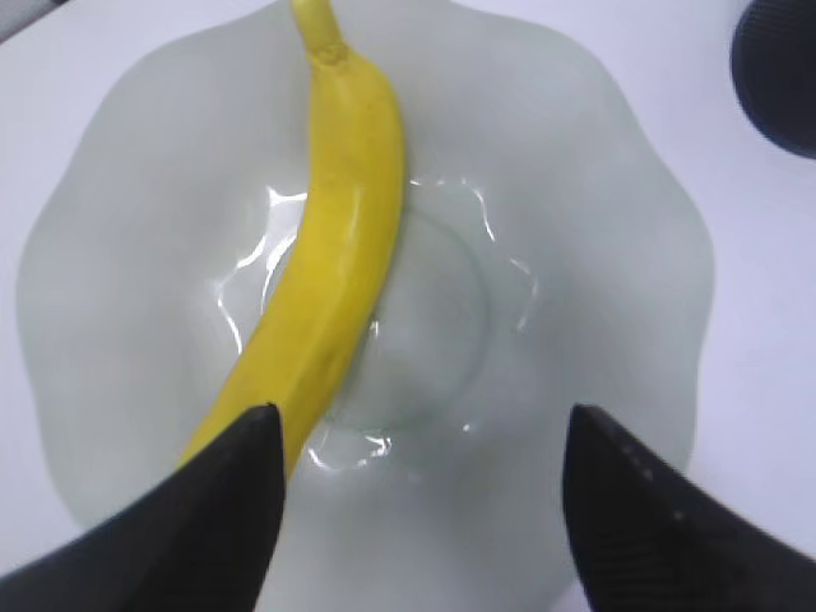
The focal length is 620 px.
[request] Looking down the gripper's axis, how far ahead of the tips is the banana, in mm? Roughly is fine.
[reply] About 78 millimeters.
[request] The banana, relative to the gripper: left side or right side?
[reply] Left.
